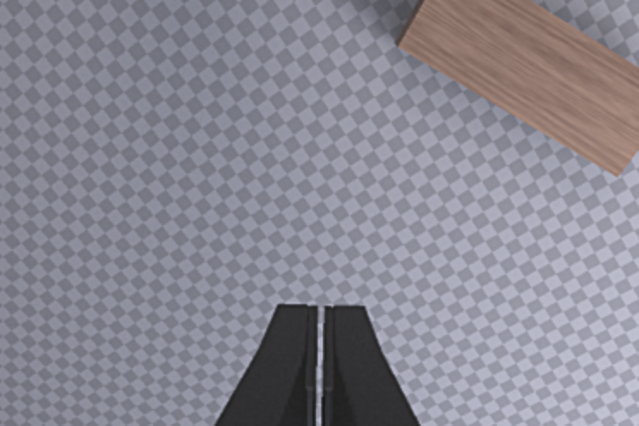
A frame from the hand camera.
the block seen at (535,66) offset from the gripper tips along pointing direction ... 289 millimetres
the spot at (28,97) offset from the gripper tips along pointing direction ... 355 millimetres
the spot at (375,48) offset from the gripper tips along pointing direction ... 344 millimetres
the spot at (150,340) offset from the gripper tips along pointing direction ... 346 millimetres
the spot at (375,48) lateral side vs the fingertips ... right
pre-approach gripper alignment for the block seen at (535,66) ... right by 125 millimetres / up by 25 millimetres
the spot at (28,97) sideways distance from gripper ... left by 215 millimetres
